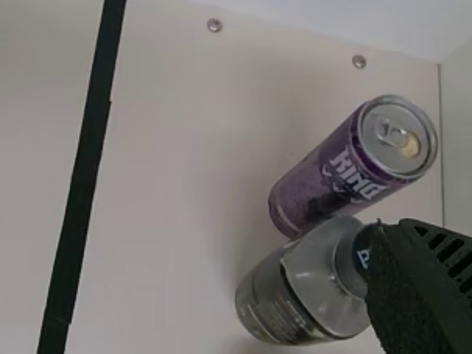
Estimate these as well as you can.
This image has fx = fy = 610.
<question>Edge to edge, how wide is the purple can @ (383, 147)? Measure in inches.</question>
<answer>approx. 2.0 in</answer>
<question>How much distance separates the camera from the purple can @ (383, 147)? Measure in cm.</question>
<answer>approx. 36.3 cm</answer>
